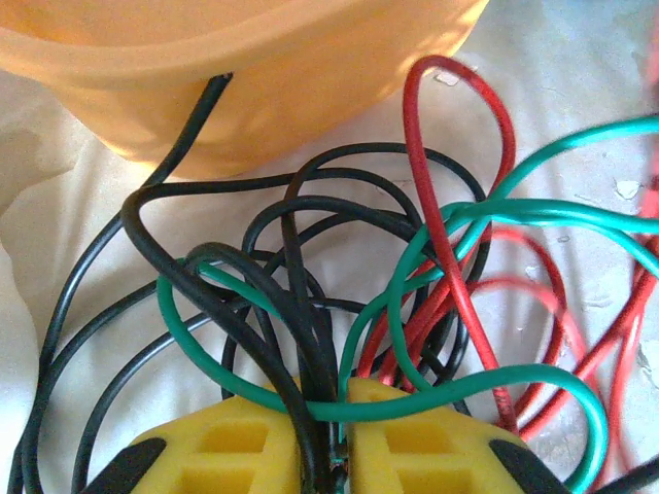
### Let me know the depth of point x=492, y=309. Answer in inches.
4.8 inches.

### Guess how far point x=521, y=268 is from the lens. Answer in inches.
5.0 inches.

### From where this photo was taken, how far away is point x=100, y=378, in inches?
4.4 inches.

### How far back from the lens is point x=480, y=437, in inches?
2.5 inches.

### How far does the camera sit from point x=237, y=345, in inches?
4.6 inches.

